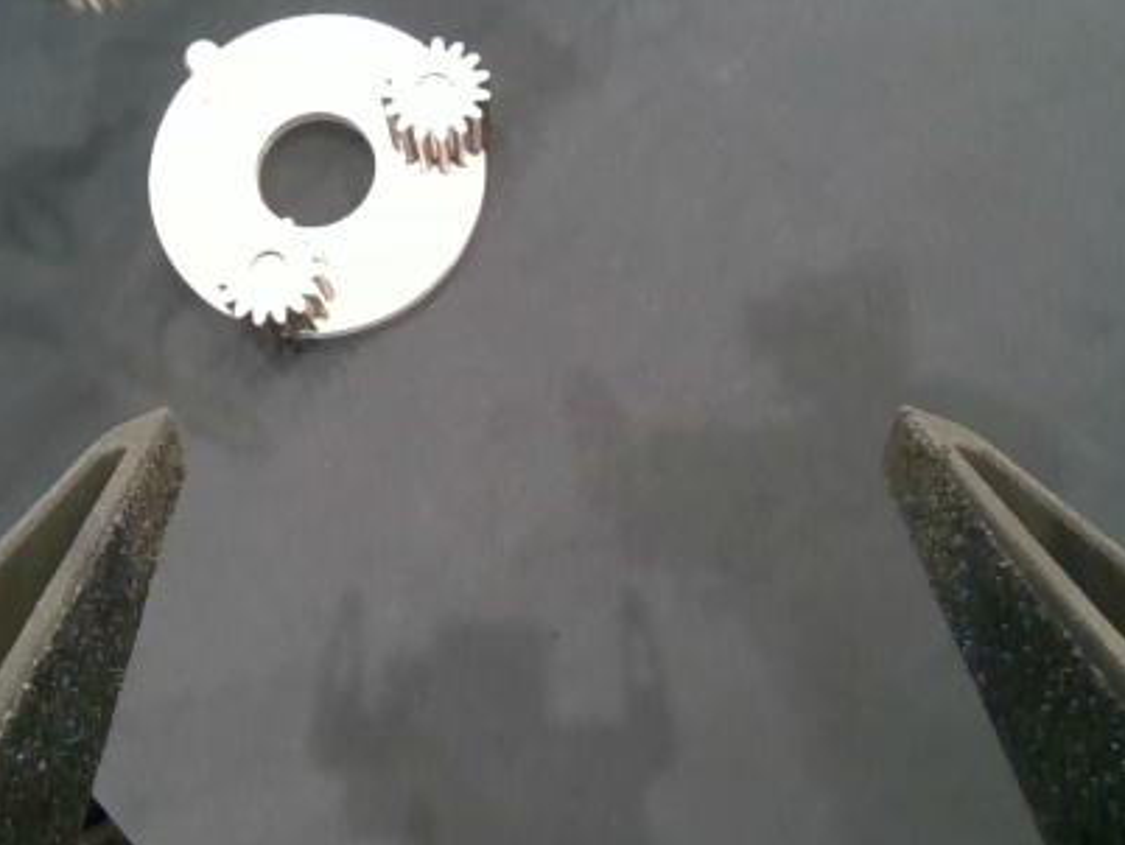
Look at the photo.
Tell me if the small off-white toothed spur gear at pixel (440, 90) is wider than 2.2 centimetres. Reply YES or NO.
YES

